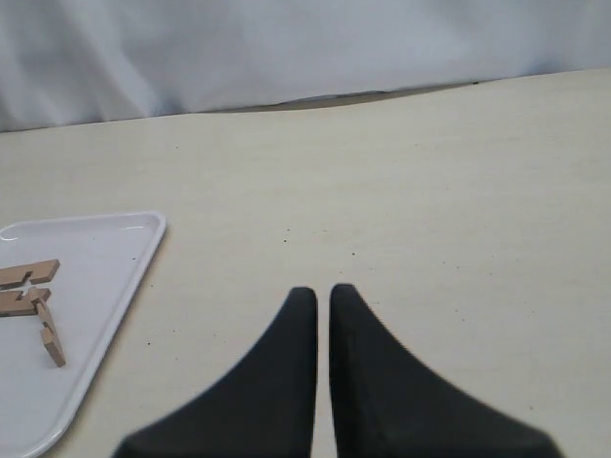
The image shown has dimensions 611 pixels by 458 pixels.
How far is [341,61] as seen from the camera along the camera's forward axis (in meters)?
0.638

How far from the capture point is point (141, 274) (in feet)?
1.387

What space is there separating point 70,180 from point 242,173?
22.3 cm

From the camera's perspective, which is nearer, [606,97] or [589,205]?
[589,205]

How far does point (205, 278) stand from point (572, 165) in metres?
0.366

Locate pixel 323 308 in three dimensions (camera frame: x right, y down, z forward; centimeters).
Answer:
(0.4, 2.0, 11.9)

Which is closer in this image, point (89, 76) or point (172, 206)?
point (172, 206)

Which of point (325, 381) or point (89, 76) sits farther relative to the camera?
point (89, 76)

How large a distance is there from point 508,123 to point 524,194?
14.6cm

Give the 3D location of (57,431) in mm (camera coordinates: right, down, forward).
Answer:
(-155, 127, 309)

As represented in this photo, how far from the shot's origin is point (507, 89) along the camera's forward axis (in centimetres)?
62.5

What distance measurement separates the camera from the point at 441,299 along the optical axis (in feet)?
1.178

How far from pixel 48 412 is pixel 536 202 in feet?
1.377

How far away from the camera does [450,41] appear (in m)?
0.615

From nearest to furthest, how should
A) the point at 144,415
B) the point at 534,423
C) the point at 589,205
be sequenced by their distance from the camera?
the point at 534,423
the point at 144,415
the point at 589,205

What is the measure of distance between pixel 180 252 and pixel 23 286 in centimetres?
14.1

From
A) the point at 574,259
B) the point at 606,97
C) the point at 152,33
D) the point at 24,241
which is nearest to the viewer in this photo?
the point at 574,259

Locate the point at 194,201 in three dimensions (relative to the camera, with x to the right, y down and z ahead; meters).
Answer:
(-0.120, -0.029, 0.516)

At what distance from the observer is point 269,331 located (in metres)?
0.093

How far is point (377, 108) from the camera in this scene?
0.638 meters

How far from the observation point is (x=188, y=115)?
0.710 m

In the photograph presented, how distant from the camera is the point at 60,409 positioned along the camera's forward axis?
329 millimetres

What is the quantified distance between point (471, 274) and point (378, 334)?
0.306m
